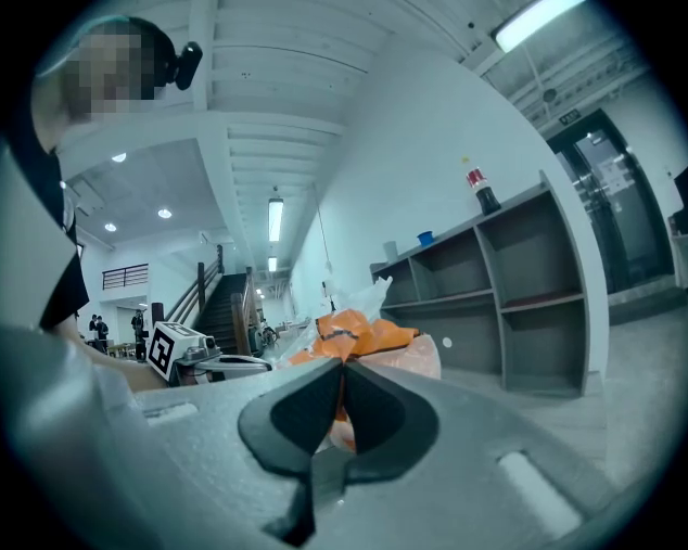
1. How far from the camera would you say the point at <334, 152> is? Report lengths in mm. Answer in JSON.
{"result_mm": 1538}
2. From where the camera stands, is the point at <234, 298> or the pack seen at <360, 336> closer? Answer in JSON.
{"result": "pack seen at <360, 336>"}
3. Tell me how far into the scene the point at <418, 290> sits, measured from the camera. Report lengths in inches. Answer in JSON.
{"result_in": 26}
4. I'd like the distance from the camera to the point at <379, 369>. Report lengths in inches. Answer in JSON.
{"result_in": 4}
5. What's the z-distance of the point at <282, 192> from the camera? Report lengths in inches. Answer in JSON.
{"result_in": 88}
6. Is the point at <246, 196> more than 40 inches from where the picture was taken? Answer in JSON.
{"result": true}
